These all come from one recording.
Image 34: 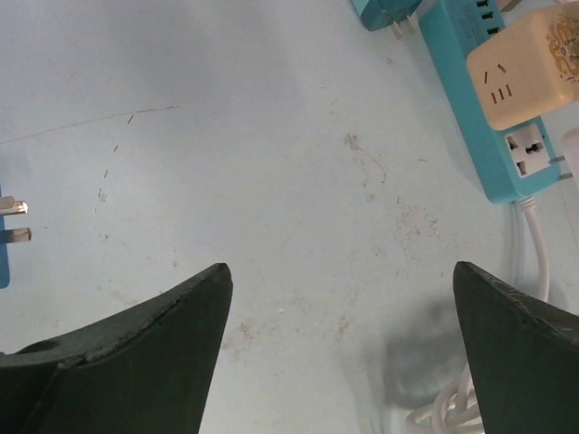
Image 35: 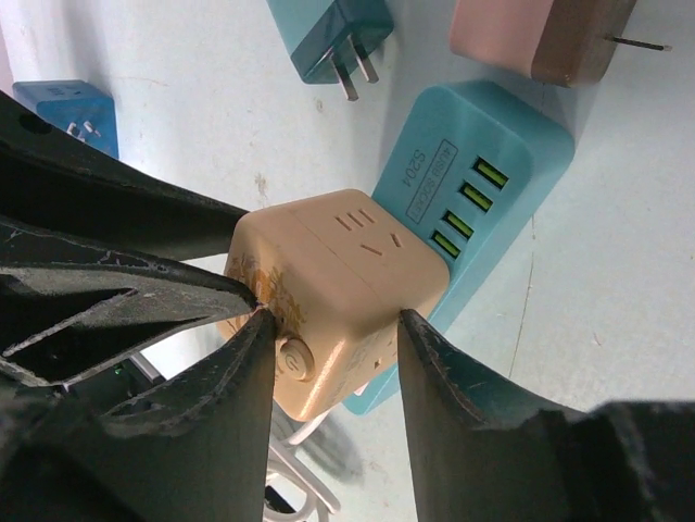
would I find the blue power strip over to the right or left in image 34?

right

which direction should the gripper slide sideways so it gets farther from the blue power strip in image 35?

left

